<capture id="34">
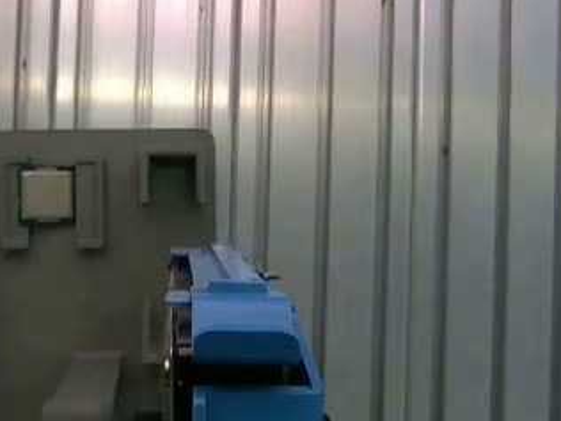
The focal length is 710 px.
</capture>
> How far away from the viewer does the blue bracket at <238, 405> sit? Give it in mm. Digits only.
116
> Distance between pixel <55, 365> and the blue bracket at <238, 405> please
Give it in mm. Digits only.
356
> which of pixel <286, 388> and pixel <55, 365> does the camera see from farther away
pixel <55, 365>
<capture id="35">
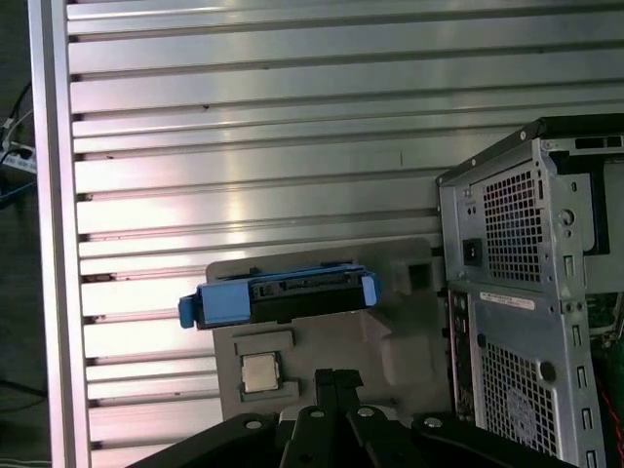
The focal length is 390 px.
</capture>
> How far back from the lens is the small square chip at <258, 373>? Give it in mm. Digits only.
356
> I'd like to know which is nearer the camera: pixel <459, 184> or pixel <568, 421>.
pixel <568, 421>
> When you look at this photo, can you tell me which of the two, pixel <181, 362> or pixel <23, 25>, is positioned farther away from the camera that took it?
pixel <23, 25>
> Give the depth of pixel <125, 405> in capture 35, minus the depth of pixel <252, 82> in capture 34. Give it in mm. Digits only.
-92
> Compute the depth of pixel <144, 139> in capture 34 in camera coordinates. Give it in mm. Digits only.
443
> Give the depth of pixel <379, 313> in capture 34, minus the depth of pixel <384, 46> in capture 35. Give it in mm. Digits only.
90
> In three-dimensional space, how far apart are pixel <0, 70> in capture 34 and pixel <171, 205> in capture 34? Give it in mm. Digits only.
143
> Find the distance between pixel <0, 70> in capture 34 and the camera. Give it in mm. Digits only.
436
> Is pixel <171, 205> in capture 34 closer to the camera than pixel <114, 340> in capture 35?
no
